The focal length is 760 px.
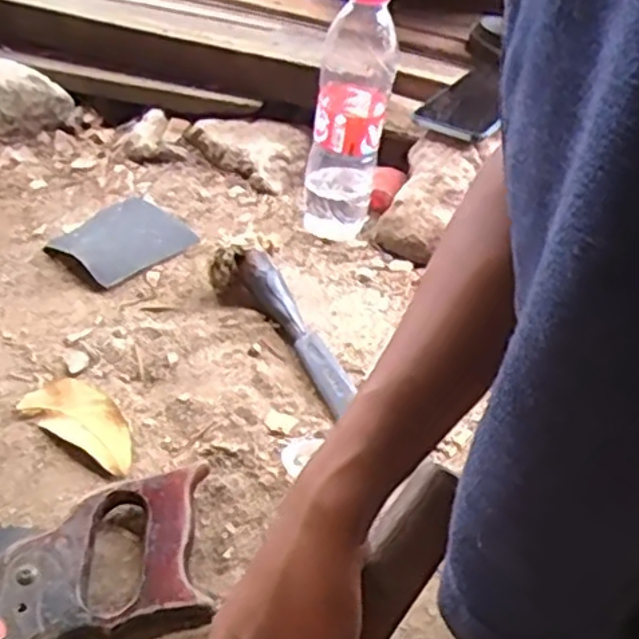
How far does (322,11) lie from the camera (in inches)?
42.83

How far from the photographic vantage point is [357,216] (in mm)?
730

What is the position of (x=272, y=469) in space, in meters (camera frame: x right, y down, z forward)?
(-0.032, 0.101, 0.508)

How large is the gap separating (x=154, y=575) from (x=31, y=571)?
0.233ft

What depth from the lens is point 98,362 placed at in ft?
1.913

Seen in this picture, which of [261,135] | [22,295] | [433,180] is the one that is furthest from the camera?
[261,135]

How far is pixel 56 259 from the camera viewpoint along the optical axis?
691mm

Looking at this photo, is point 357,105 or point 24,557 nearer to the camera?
point 24,557

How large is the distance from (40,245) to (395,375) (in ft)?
1.593

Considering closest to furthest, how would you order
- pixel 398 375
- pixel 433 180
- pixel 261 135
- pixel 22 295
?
1. pixel 398 375
2. pixel 22 295
3. pixel 433 180
4. pixel 261 135

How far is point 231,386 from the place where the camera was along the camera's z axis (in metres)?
0.562

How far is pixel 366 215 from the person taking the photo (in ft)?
2.464

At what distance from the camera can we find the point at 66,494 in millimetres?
490

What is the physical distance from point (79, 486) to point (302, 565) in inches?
9.27

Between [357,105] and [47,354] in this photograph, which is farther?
[357,105]

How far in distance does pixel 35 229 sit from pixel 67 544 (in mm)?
395

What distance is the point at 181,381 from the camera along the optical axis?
568 millimetres

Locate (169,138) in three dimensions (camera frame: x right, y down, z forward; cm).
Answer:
(-16.6, -19.9, 84.4)

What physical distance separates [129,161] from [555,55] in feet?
2.337

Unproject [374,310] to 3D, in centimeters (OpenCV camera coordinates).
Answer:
(4.6, -0.7, 64.6)

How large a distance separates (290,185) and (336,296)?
0.611 ft

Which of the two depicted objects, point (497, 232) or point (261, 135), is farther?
point (261, 135)

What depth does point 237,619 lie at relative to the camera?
322 millimetres
